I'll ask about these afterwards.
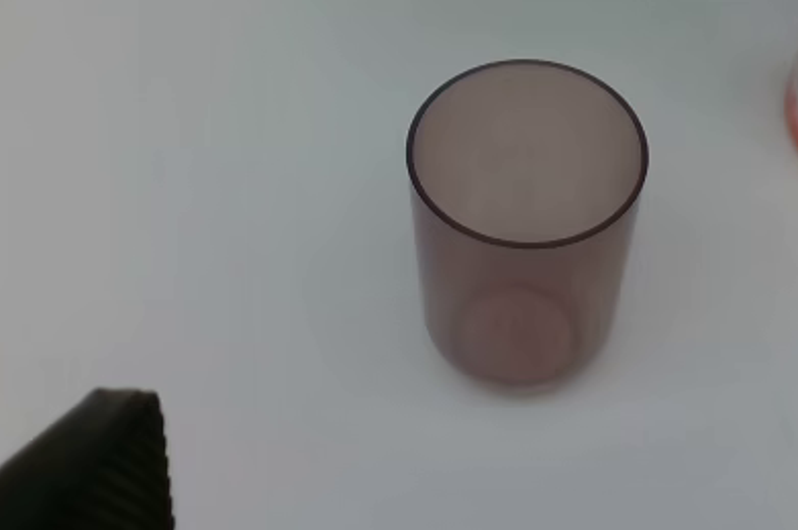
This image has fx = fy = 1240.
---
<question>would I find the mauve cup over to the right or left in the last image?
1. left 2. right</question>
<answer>2</answer>
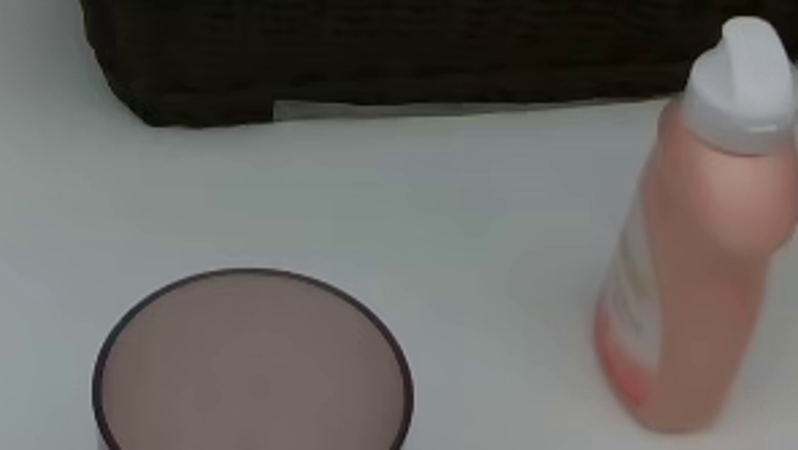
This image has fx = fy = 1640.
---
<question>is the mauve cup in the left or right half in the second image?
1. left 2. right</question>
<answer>1</answer>
